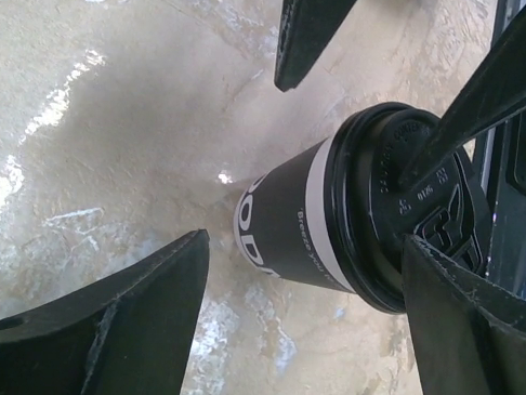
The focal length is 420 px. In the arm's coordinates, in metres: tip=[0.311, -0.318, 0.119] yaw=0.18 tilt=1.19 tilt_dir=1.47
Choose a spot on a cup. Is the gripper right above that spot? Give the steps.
Cup: pixel (292, 224)
Where the gripper would land: (201, 258)
Error right in the picture ≈ 0.012 m
Error up in the picture ≈ 0.011 m
Picture right, in the arm's axes = (cos(yaw), sin(yaw)) = (cos(0.18), sin(0.18)) = (0.984, 0.179)
Picture up, in the arm's axes = (-sin(yaw), cos(yaw)) = (-0.179, 0.984)
Move = error right · picture right + error up · picture up = 0.012 · (0.984, 0.179) + 0.011 · (-0.179, 0.984) = (0.010, 0.013) m
Goal = tip + move = (0.311, -0.318) + (0.010, 0.013) = (0.321, -0.305) m
Length of the move = √(0.010² + 0.013²) = 0.016 m
Lined up (within 0.02 m)? 0.016 < 0.02, so yes
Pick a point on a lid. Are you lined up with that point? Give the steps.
Lid: pixel (406, 202)
Where the gripper would land: (201, 258)
Error right in the picture ≈ 0.040 m
Error up in the picture ≈ 0.016 m
Picture right, in the arm's axes = (cos(yaw), sin(yaw)) = (cos(0.18), sin(0.18)) = (0.984, 0.179)
Picture up, in the arm's axes = (-sin(yaw), cos(yaw)) = (-0.179, 0.984)
Move = error right · picture right + error up · picture up = 0.040 · (0.984, 0.179) + 0.016 · (-0.179, 0.984) = (0.036, 0.023) m
Goal = tip + move = (0.311, -0.318) + (0.036, 0.023) = (0.347, -0.295) m
Length of the move = √(0.036² + 0.023²) = 0.043 m
Lined up (within 0.02 m)? 0.043 ≥ 0.02, so no
